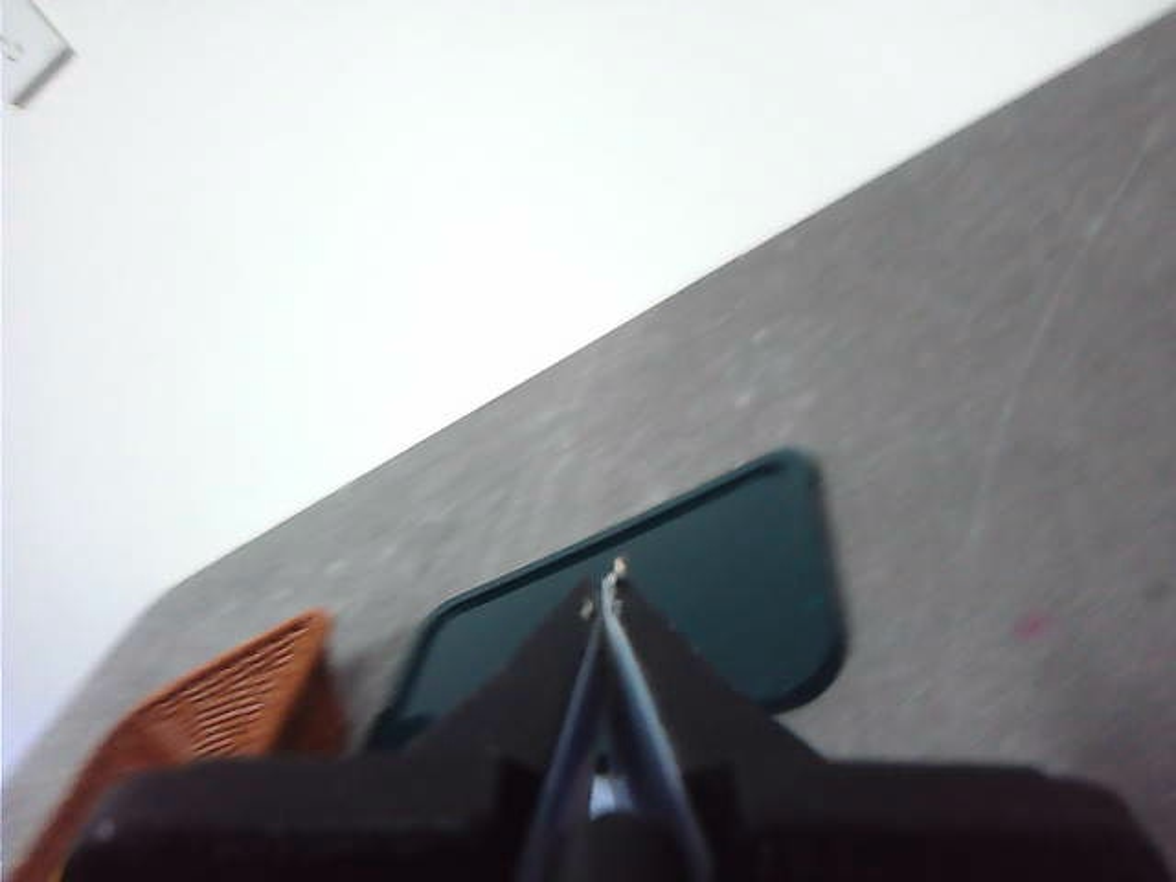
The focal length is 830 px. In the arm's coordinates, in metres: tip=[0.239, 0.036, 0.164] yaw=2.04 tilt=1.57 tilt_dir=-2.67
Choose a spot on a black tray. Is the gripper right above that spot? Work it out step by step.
Black tray: pixel (735, 570)
Going straight down, the gripper lands: below the picture
Gap right in the picture ≈ -0.014 m
Gap up in the picture ≈ 0.228 m
Picture right, in the arm's axes = (cos(yaw), sin(yaw)) = (cos(2.04), sin(2.04)) = (-0.452, 0.892)
Picture up, in the arm's axes = (-sin(yaw), cos(yaw)) = (-0.892, -0.452)
Move = gap right × picture right + gap up × picture up = -0.014 × (-0.452, 0.892) + 0.228 × (-0.892, -0.452) = (-0.197, -0.116) m
Goal = tip + move = (0.239, 0.036) + (-0.197, -0.116) = (0.042, -0.080) m
Length of the move = √((-0.197)² + (-0.116)²) = 0.229 m
Lined up (within 0.02 m)? 0.229 ≥ 0.02, so no
